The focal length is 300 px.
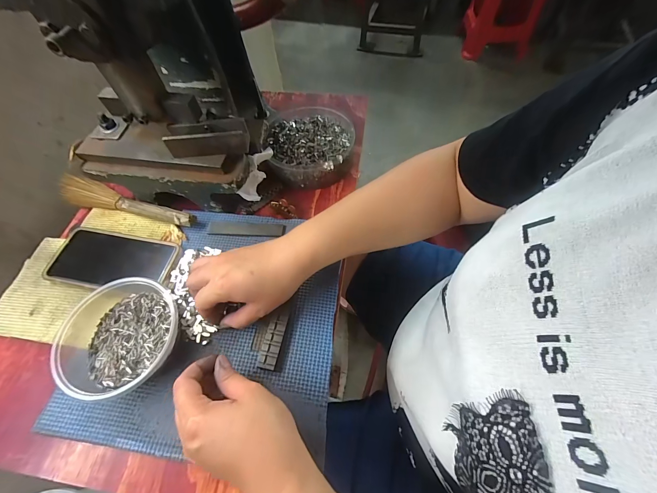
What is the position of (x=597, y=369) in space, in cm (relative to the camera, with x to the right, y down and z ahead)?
(13.8, 6.3, 15.2)

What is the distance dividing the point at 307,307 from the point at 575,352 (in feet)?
0.78

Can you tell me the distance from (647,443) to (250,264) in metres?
0.27

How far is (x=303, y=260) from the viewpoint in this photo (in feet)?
0.97

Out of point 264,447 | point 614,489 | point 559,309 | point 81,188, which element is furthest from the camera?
point 81,188

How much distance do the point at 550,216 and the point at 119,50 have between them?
0.38 m

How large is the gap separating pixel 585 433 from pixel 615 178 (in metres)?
0.14

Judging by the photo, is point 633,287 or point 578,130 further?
point 578,130

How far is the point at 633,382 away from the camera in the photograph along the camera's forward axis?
14.1cm

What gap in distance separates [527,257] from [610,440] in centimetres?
10.1

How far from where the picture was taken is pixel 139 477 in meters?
0.27

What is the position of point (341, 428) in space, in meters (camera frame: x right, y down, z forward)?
(0.018, 0.255, 0.416)

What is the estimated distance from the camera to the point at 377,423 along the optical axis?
0.42m

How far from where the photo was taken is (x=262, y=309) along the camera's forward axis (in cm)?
29.7

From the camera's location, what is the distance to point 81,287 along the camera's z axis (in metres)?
0.36

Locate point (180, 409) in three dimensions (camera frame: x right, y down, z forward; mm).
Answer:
(-112, 123, 223)

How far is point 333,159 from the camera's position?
0.41 meters

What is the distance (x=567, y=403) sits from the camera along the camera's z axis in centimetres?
15.7

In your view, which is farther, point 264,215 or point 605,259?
point 264,215

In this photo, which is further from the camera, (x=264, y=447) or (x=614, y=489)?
(x=264, y=447)

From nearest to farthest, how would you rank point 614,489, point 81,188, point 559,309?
point 614,489
point 559,309
point 81,188

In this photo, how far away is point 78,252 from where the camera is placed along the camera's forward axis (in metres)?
0.38

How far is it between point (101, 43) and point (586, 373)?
0.42m
